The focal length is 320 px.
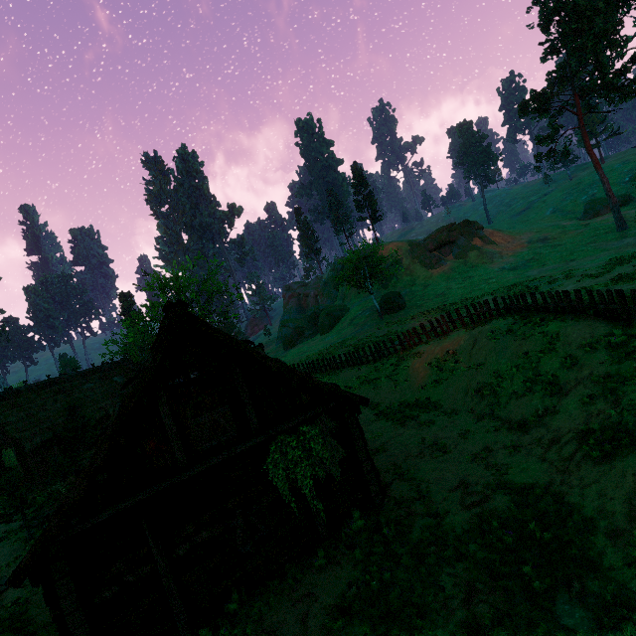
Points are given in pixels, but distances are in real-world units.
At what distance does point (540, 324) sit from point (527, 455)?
6836mm

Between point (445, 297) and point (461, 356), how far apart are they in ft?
77.6

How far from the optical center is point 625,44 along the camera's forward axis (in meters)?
34.8

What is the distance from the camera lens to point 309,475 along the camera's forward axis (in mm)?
9492

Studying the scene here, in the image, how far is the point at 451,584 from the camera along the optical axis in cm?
684

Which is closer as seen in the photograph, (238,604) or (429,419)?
(238,604)

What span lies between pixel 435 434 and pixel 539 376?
15.4 ft

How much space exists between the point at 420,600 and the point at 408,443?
712cm

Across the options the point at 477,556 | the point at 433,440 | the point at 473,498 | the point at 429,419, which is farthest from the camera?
the point at 429,419

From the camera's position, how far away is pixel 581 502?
7.49m

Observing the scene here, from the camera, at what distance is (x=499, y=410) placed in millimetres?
13359

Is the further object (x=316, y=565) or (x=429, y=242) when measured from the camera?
(x=429, y=242)

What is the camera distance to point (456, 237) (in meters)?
52.1

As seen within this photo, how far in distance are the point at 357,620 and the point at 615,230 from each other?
5017cm

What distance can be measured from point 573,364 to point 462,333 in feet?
23.9

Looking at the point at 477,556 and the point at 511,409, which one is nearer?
the point at 477,556

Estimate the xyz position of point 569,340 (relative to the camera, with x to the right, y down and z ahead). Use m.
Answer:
(9.90, 0.88, 12.49)

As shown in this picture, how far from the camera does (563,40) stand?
35.1 meters

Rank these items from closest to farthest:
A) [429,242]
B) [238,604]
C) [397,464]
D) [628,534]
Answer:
1. [628,534]
2. [238,604]
3. [397,464]
4. [429,242]

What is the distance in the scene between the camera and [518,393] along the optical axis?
13.2m

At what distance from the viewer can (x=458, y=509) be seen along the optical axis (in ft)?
29.3

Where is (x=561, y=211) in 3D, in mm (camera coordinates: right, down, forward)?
(45216, -19799, 58938)

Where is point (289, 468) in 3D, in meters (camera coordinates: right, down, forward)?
(-0.83, 4.43, 9.36)
